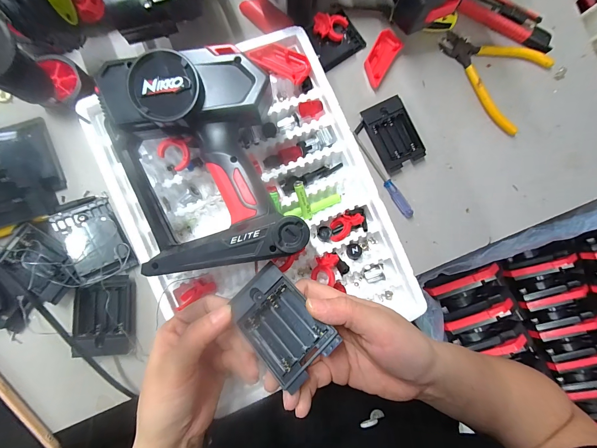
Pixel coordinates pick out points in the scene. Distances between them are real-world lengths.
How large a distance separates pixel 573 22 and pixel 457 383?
50.5 cm

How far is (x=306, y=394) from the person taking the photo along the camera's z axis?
0.20m

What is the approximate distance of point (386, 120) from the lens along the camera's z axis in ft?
1.12

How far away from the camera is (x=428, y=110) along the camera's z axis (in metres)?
0.36

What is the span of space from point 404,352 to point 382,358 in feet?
0.05

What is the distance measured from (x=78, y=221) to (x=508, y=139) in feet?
1.73

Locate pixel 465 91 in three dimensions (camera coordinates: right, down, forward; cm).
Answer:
(21.7, -17.2, 35.7)

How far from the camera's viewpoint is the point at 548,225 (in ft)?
1.40

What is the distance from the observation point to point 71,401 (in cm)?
29.9

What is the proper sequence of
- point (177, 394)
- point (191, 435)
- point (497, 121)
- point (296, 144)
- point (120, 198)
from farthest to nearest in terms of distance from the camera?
point (497, 121), point (296, 144), point (120, 198), point (191, 435), point (177, 394)

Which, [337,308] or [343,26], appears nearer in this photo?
[337,308]

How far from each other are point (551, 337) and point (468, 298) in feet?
1.03

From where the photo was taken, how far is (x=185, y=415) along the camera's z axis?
198mm

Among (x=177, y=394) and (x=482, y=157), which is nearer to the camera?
(x=177, y=394)

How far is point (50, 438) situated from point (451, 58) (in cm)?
63.6

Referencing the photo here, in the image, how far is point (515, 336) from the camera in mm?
530

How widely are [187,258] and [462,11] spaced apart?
46.2 centimetres

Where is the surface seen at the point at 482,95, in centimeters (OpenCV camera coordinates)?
(23.9, -16.6, 35.7)

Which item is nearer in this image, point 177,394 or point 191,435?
point 177,394

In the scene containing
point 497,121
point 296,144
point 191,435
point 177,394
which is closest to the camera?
point 177,394

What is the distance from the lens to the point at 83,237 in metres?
0.29

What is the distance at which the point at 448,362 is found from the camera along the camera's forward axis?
0.21 m

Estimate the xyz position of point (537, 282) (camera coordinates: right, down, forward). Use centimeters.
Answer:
(57.1, 13.9, 65.7)
